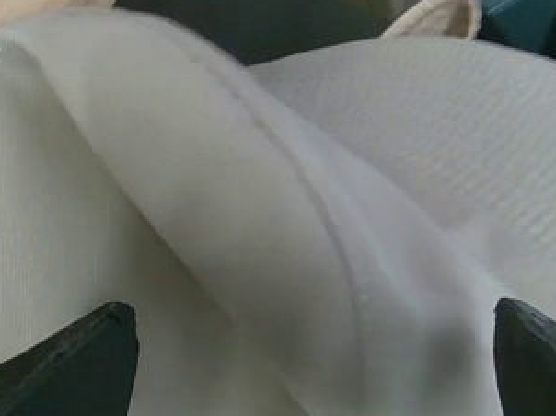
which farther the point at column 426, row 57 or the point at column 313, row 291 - The point at column 426, row 57
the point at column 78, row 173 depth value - 158 mm
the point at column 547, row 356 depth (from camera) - 112 mm
